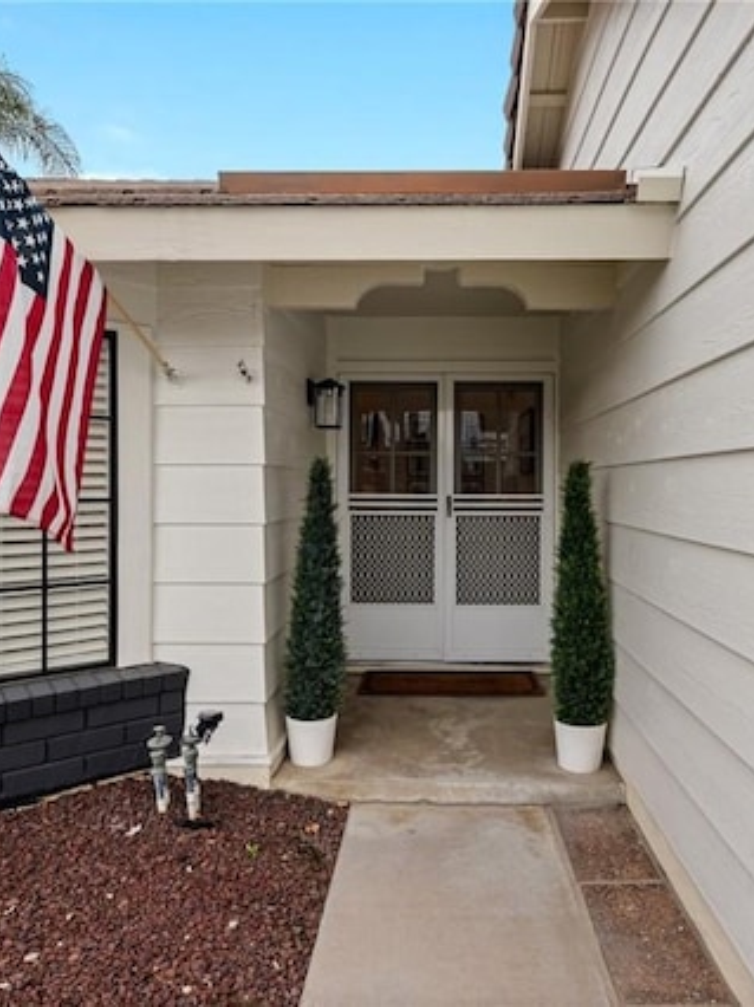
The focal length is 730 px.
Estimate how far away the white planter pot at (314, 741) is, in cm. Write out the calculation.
Edge pixels: (311, 720), (311, 768)
True size ≈ 22.3 cm
Size in pixels = 768 - 720 = 48 px
Depth = focal length × true size / size in pixels = 730 × 22.3 / 48 = 339.1 cm
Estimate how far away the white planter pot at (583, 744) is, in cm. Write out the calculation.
Edge pixels: (580, 725), (580, 774)
True size ≈ 22.3 cm
Size in pixels = 774 - 725 = 49 px
Depth = focal length × true size / size in pixels = 730 × 22.3 / 49 = 332.2 cm
